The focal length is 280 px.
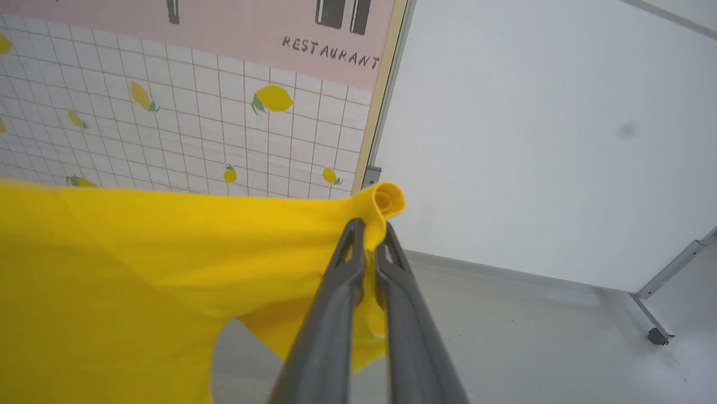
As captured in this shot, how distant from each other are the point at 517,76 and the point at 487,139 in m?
0.156

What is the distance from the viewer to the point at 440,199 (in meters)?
0.833

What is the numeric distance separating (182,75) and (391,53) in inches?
15.93

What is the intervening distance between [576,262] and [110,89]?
1363mm

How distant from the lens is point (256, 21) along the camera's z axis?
47.6cm

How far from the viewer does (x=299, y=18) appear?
0.475 m

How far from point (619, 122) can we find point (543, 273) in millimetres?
542

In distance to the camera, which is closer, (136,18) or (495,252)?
(136,18)

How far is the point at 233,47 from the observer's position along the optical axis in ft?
1.637

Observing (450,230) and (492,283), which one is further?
(492,283)

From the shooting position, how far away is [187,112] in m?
0.567

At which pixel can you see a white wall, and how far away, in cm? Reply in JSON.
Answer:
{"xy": [532, 111], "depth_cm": 65.6}

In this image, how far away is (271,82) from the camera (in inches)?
20.81

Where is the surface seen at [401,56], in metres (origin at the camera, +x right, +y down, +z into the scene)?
(0.088, -0.306, 0.590)

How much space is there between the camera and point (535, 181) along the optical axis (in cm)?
76.4

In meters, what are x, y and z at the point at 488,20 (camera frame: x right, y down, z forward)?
(0.259, -0.364, 0.554)

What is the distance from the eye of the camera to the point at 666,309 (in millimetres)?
902

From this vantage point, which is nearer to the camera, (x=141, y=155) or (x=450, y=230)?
(x=141, y=155)
